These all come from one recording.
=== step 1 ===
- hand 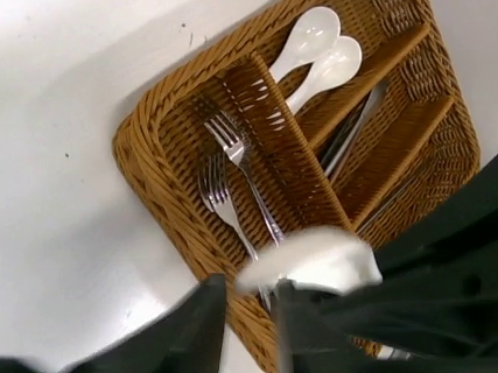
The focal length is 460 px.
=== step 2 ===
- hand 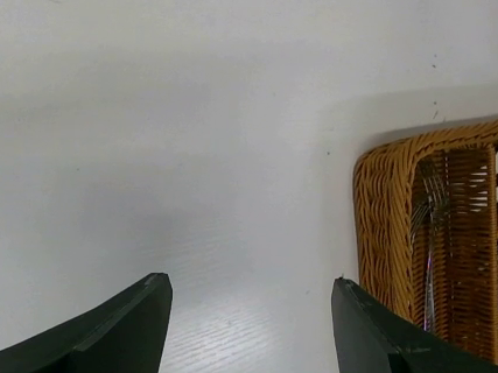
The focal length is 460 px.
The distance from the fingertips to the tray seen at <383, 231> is nine inches.
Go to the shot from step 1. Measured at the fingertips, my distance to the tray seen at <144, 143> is six inches.
